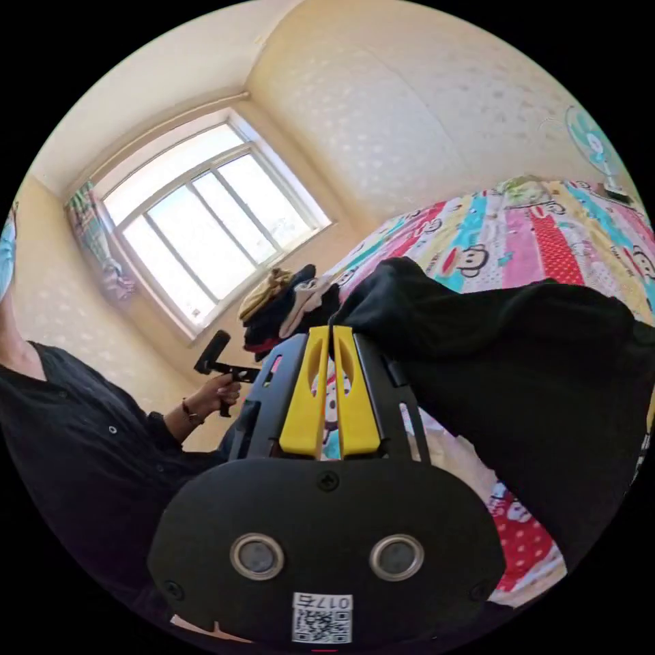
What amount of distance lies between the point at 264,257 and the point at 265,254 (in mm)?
46

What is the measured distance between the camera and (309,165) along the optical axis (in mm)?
1929

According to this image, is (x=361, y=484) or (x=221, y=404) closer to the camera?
(x=361, y=484)

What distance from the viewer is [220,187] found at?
5.663ft

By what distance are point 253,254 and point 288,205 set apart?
834 millimetres

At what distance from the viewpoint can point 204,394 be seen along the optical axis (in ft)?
1.464

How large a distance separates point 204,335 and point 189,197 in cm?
171.4

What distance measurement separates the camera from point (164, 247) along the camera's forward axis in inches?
61.63

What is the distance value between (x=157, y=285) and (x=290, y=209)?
182.8 cm

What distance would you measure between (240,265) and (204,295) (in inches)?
20.81

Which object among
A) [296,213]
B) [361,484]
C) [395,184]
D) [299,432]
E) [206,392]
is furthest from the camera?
[296,213]

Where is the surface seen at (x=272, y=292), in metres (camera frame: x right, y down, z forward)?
(-0.256, -0.197, 0.870)

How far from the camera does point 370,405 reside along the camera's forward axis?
7.2 centimetres

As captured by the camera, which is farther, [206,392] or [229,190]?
[229,190]

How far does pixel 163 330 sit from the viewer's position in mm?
1574

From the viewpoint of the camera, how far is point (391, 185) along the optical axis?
156.3 cm

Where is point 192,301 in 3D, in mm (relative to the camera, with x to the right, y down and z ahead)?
(-1467, -352, 1775)

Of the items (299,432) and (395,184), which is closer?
(299,432)

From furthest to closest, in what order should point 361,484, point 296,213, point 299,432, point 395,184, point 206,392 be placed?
1. point 296,213
2. point 395,184
3. point 206,392
4. point 299,432
5. point 361,484

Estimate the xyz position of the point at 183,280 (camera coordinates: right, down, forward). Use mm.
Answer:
(-1586, -596, 1711)

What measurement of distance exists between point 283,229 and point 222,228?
737 mm

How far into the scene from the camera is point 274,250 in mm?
2098

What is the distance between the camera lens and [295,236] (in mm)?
2194
